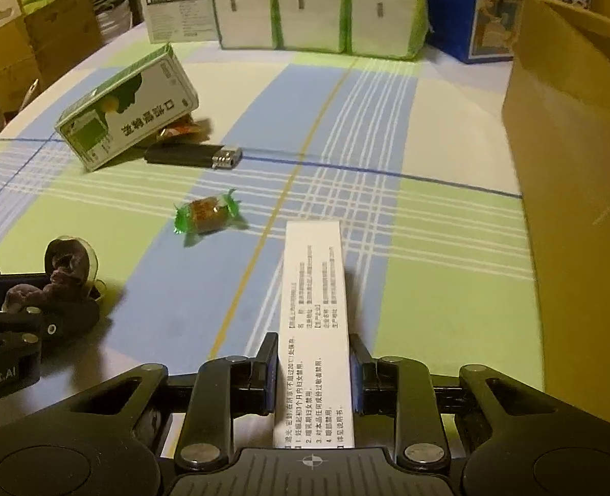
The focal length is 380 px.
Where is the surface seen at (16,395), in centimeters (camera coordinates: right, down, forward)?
(-16.4, 8.3, 16.0)

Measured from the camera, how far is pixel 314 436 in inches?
3.92

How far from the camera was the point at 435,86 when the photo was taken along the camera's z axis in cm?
35.8

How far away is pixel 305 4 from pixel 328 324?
393 mm

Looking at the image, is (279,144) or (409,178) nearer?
(409,178)

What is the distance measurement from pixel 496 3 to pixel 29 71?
46.70 inches

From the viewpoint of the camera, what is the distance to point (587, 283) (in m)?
0.133

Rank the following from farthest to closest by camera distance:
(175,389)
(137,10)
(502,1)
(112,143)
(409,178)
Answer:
(137,10) > (502,1) > (112,143) > (409,178) > (175,389)

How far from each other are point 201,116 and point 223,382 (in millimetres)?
304

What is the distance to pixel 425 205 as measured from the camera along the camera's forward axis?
0.805 feet

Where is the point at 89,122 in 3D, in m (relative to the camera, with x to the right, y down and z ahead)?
(-0.176, -0.102, 0.265)

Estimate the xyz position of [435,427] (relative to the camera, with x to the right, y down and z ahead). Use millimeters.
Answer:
(25, 34, 64)

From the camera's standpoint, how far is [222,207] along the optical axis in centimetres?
23.4

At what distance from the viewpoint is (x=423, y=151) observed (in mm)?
284

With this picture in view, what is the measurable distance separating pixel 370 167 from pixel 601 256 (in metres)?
0.179

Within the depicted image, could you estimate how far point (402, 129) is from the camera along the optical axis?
30.5 cm

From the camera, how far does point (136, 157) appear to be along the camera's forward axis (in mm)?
301

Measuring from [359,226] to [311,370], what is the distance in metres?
0.134

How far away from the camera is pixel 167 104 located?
0.913 ft

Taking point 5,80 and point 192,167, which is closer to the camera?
point 192,167

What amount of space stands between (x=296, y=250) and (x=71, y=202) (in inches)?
8.61

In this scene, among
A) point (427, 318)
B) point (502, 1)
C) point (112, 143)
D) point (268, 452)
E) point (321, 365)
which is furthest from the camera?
point (502, 1)

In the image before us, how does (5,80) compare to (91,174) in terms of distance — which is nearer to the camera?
(91,174)
